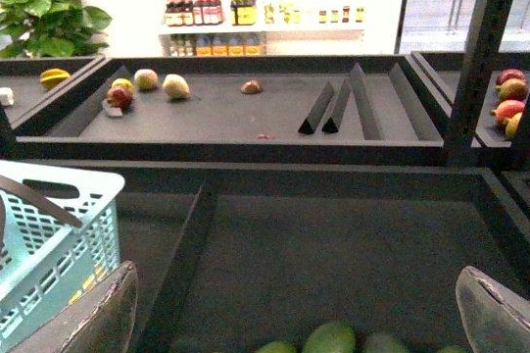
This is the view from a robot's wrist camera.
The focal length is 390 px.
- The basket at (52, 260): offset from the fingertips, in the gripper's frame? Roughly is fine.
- Left by 24 cm / down by 21 cm / forward by 25 cm
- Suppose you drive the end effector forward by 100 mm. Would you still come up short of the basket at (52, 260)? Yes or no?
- Yes
